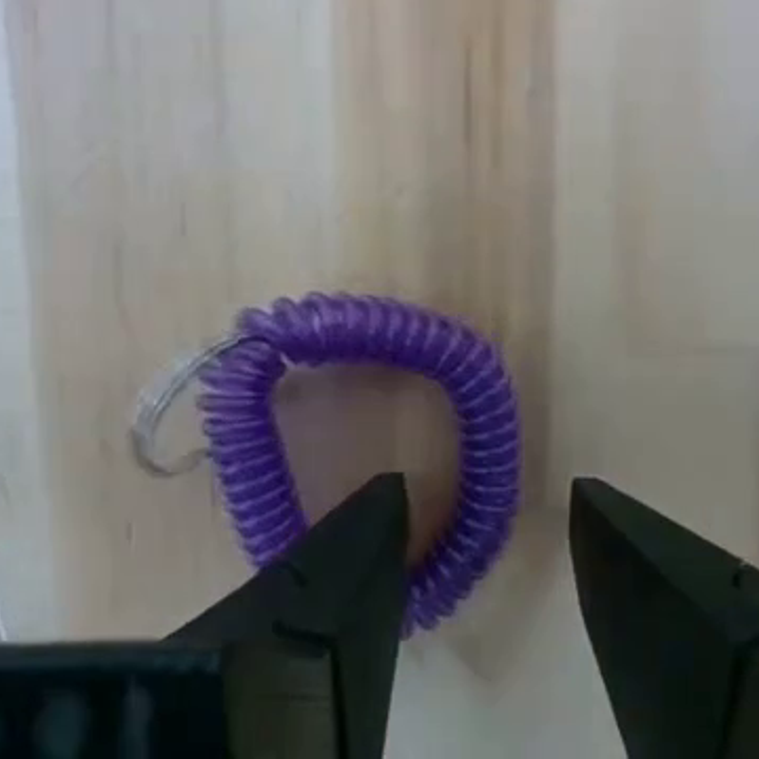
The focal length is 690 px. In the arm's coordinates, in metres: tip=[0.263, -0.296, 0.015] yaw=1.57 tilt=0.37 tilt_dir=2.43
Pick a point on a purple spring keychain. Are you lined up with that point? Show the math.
Purple spring keychain: pixel (475, 431)
Where the gripper would land: (492, 504)
Error right in the image ≈ -0.005 m
Error up in the image ≈ 0.012 m
Image right, in the arm's axes = (cos(yaw), sin(yaw)) = (cos(1.57), sin(1.57)) = (0.001, 1.000)
Image up, in the arm's axes = (-sin(yaw), cos(yaw)) = (-1.000, 0.001)
Move = error right × image right + error up × image up = -0.005 × (0.001, 1.000) + 0.012 × (-1.000, 0.001) = (-0.012, -0.005) m
Target = tip + move = (0.263, -0.296) + (-0.012, -0.005) = (0.251, -0.301) m
Distance to move = √((-0.012)² + (-0.005)²) = 0.013 m
Lined up (within 0.02 m)? 0.013 < 0.02, so yes
